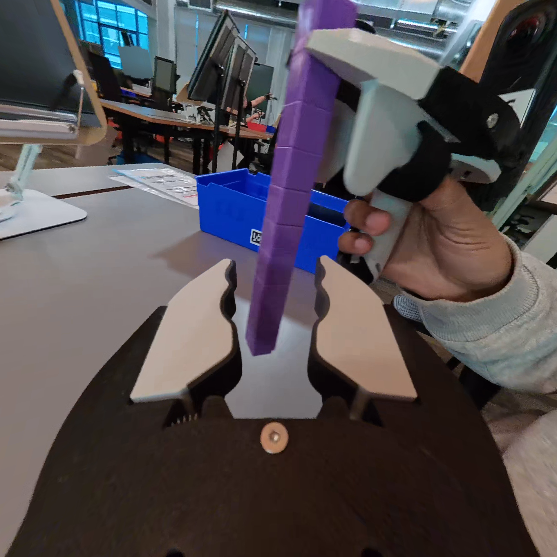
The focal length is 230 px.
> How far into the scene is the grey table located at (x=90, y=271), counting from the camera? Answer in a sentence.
In camera coordinates, the grey table located at (x=90, y=271) has a depth of 308 millimetres.
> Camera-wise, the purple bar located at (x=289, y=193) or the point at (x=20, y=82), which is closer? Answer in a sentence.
In this photo, of the purple bar located at (x=289, y=193) and the point at (x=20, y=82), the one closer to the camera is the purple bar located at (x=289, y=193).
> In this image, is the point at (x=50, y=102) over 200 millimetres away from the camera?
yes
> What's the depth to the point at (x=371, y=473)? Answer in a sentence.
Measured from the camera, the point at (x=371, y=473) is 45 millimetres away.
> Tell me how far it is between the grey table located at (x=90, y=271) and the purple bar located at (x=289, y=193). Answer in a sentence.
Measured point to point, the grey table located at (x=90, y=271) and the purple bar located at (x=289, y=193) are 314 millimetres apart.
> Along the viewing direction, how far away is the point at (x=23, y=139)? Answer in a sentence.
The point at (x=23, y=139) sits 291 millimetres from the camera.
